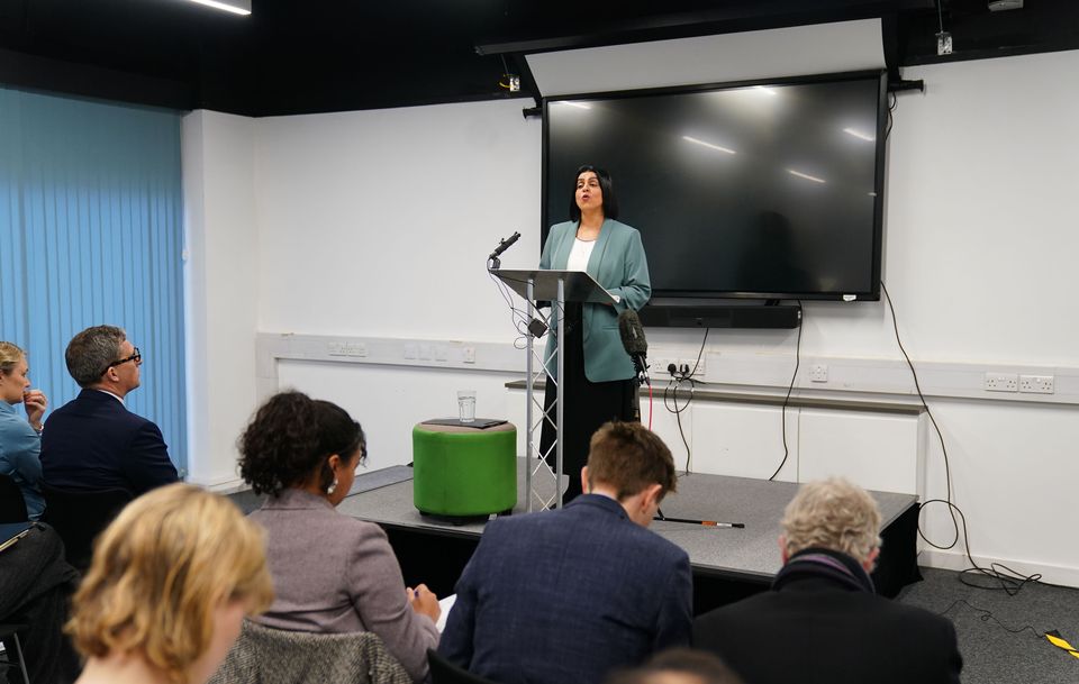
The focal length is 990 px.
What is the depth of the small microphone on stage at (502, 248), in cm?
359.6
